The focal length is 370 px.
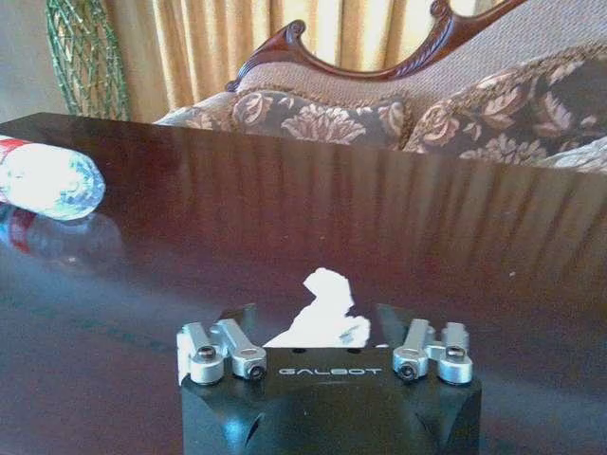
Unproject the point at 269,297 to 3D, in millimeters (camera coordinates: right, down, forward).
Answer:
(-20, 46, 256)

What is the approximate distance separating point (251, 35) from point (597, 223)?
220.8cm

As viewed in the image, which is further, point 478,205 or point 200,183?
point 200,183

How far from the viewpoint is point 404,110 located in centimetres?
140.5

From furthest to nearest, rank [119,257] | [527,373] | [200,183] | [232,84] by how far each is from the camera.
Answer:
[232,84]
[200,183]
[119,257]
[527,373]

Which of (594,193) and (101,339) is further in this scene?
(594,193)

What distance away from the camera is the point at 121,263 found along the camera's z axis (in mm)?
290

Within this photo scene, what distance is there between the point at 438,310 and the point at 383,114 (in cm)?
127.5

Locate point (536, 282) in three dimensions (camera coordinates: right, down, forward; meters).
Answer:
(0.171, 0.038, 0.266)

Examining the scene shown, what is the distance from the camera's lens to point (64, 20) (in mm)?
1633

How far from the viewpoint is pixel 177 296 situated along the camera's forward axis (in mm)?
259

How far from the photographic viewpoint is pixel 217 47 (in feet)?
7.368

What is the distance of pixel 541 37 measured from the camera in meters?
1.264

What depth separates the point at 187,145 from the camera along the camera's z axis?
50.6cm

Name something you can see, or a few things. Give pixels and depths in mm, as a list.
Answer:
- bottle (47, 181): 315 mm
- white crumpled paper scrap (322, 307): 241 mm

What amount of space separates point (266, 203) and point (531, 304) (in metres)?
0.236

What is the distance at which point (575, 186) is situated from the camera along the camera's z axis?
1.284ft

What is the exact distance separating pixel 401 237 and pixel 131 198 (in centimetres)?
26.8
